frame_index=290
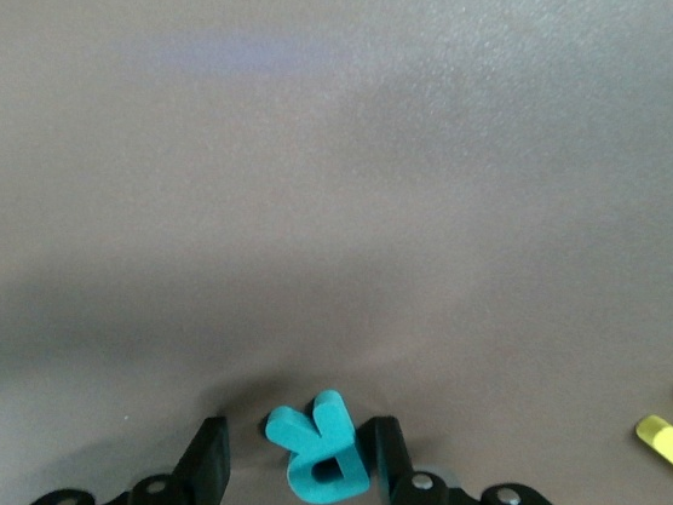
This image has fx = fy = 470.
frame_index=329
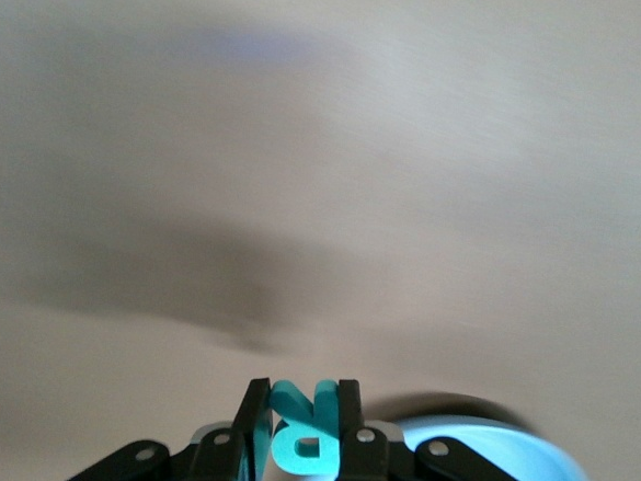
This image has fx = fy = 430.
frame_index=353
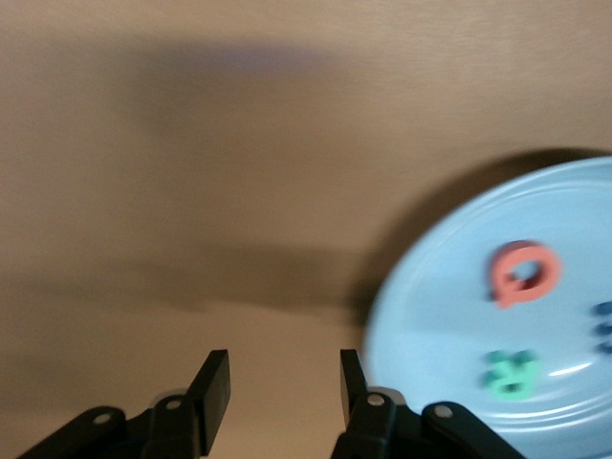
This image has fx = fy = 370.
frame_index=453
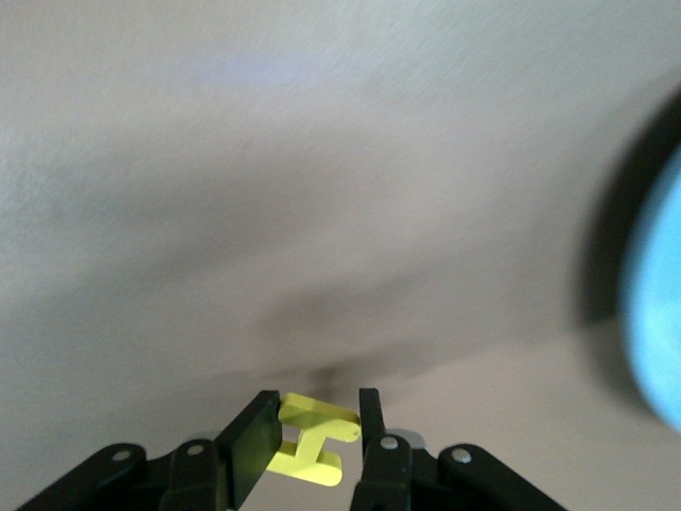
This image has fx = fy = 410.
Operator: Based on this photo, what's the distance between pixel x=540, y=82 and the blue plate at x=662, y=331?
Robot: 12.4 centimeters
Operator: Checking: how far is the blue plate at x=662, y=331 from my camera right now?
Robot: 18.1 centimeters
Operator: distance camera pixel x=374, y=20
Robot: 13.7 centimeters
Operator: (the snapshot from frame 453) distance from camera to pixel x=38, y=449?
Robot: 17.3 centimeters
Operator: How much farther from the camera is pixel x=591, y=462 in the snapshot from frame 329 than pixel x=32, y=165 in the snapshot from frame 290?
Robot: 12.4 centimeters
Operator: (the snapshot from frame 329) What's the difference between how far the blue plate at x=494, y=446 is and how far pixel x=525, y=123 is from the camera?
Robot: 6.3 centimeters
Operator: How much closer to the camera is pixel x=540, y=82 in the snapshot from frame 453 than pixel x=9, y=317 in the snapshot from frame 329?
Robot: 5.8 centimeters
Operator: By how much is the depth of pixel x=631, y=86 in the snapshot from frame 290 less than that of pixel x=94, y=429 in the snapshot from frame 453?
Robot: 3.9 centimeters
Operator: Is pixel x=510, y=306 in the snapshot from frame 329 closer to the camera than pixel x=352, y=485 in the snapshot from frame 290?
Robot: No
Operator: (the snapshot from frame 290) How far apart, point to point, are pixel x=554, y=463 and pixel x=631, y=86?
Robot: 11.9 centimeters
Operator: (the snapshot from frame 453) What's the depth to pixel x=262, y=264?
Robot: 15.9 centimeters
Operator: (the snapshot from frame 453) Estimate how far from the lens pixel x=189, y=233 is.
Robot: 15.2 centimeters
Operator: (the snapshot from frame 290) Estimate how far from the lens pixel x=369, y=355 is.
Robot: 14.9 centimeters
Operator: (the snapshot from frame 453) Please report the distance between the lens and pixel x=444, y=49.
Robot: 14.2 centimeters
